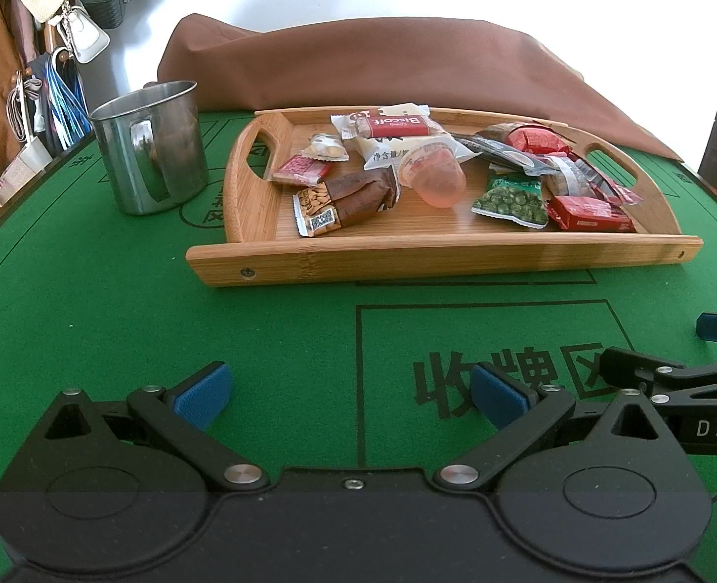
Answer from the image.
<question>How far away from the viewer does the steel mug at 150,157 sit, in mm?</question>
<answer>205</answer>
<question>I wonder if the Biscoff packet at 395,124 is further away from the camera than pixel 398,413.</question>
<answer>Yep</answer>
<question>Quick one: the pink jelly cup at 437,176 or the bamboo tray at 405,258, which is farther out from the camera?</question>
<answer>pink jelly cup</answer>
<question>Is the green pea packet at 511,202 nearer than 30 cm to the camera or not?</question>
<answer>Yep</answer>
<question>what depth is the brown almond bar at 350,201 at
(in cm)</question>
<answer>22.0</answer>
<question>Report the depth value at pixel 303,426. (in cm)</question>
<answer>14.2</answer>
